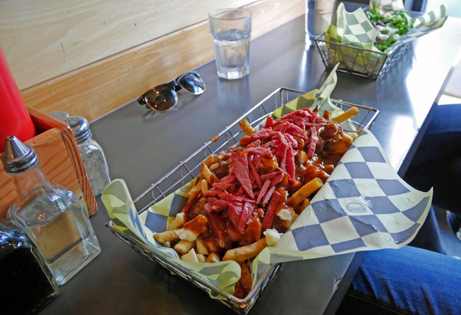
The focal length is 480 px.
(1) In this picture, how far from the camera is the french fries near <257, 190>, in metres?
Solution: Roughly 0.483 metres from the viewpoint.
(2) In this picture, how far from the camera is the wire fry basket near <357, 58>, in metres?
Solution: Roughly 0.778 metres from the viewpoint.
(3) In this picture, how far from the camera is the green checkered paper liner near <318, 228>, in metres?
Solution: Roughly 0.450 metres from the viewpoint.
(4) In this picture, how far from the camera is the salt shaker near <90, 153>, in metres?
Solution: Roughly 0.529 metres from the viewpoint.
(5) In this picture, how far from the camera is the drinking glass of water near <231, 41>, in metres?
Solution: Roughly 0.759 metres from the viewpoint.
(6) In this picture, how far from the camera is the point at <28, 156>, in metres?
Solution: Roughly 0.408 metres from the viewpoint.
